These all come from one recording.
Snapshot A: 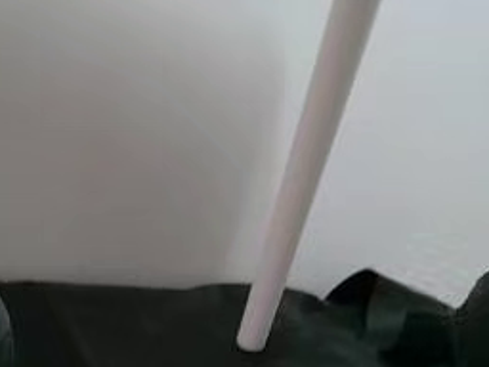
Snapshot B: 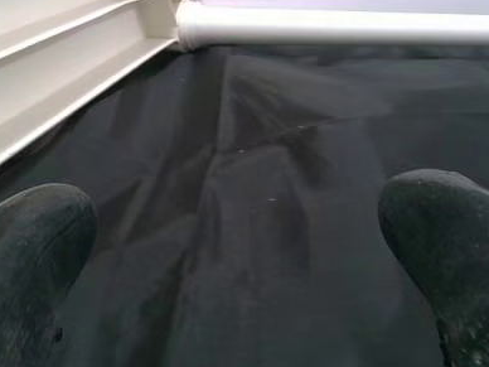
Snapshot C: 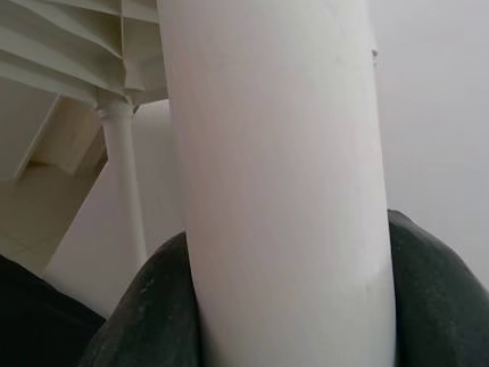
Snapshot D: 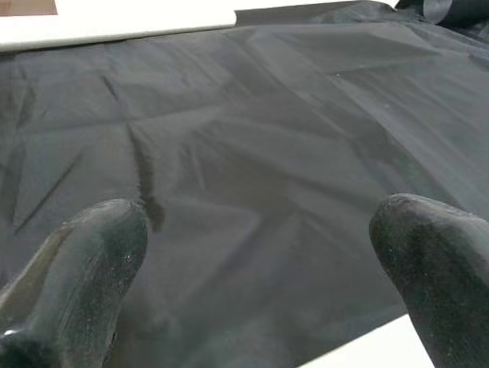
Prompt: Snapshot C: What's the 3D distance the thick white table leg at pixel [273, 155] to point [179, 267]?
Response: distance from the thick white table leg at pixel [273, 155] to point [179, 267] is roughly 2.5 centimetres

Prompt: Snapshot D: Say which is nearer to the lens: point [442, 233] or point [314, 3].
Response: Out of point [442, 233] and point [314, 3], closest to the camera is point [442, 233].

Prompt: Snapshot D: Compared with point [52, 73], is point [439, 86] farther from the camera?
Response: yes

